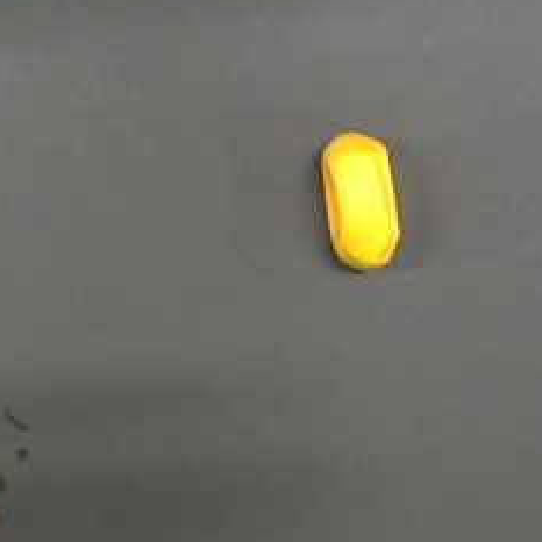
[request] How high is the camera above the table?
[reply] 22.3 inches
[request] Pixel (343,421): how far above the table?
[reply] 0.0 inches
